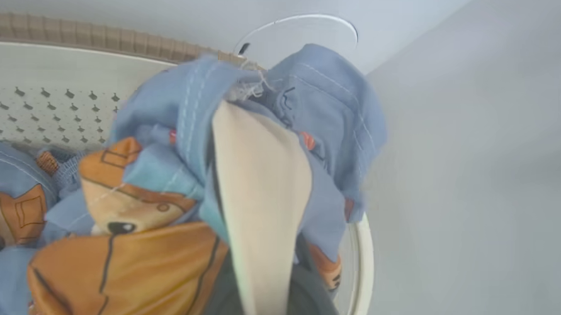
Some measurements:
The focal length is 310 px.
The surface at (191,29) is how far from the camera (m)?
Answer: Roughly 0.199 metres from the viewpoint.
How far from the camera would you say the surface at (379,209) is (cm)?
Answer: 39.1 centimetres from the camera.
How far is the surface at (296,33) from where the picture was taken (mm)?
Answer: I'd estimate 227 millimetres.
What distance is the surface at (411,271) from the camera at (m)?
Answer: Looks like 0.380 metres.
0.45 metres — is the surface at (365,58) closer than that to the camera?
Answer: Yes
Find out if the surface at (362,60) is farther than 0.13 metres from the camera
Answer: Yes
